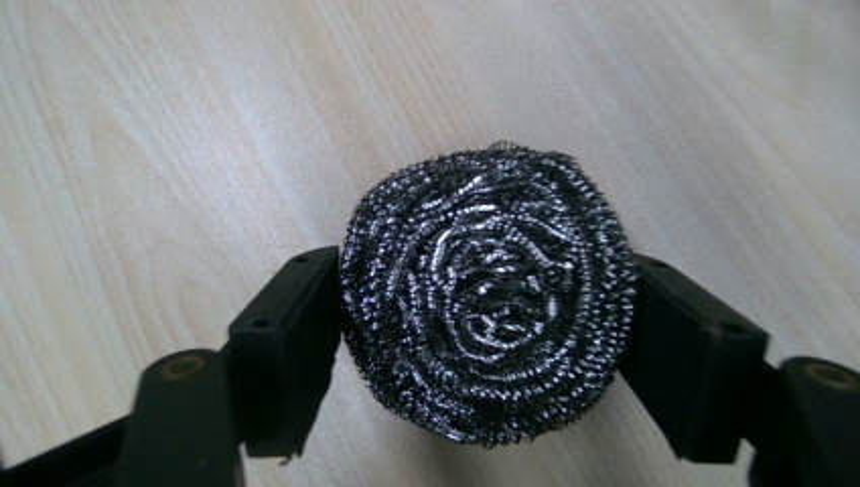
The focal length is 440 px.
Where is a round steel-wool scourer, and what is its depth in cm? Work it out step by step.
Location: (487, 274)
Endpoints: (457, 153), (518, 439)
Size in the image = √((518 − 457)² + (439 − 153)²) = 292 px
Actual size ≈ 5.0 cm
Distance from the camera = focal length × actual size / size in the image = 440 × 5.0 / 292 = 7.5 cm
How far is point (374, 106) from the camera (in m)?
0.118
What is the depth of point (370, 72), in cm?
11.9
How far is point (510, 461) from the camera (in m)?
0.113
